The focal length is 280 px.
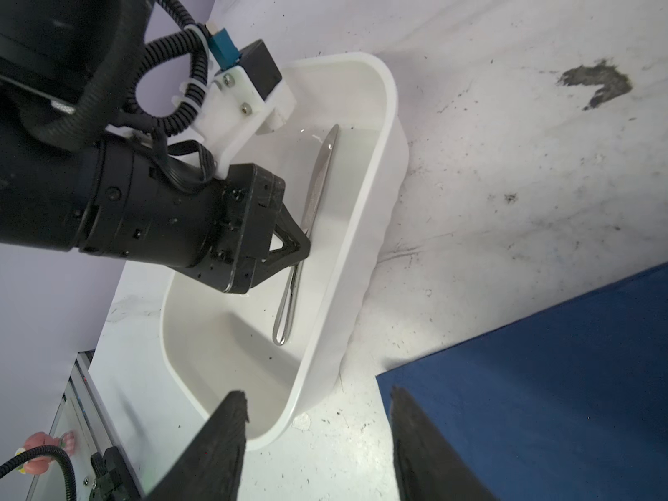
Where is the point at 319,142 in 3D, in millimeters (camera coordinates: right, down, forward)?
(-15, -98, 268)

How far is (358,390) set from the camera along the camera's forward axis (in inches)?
7.97

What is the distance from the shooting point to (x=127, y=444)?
0.336 meters

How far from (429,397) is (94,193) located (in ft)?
0.650

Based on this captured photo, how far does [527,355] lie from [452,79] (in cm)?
17.9

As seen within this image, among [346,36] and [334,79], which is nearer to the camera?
[334,79]

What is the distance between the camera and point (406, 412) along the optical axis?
0.082 metres

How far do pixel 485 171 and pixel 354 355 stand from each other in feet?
0.482

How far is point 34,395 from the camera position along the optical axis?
441 mm

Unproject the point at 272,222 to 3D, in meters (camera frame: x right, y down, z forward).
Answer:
(-0.035, -0.015, 0.154)

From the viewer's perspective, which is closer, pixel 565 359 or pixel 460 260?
pixel 565 359

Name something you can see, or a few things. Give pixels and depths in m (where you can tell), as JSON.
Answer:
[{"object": "navy paper napkin", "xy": [568, 368], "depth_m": 0.149}, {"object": "white dish", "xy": [388, 130]}]

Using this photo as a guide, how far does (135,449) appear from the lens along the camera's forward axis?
1.066 feet

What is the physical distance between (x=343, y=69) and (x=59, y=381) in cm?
64.9

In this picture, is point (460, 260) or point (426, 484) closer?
point (426, 484)

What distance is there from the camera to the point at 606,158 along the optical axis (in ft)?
0.524

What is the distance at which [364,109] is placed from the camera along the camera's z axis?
222 millimetres

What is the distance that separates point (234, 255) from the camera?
0.463 feet
